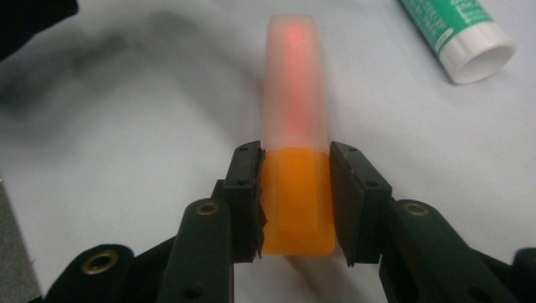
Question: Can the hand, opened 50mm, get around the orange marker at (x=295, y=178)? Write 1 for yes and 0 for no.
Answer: 1

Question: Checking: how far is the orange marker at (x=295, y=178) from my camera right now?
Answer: roughly 0.081m

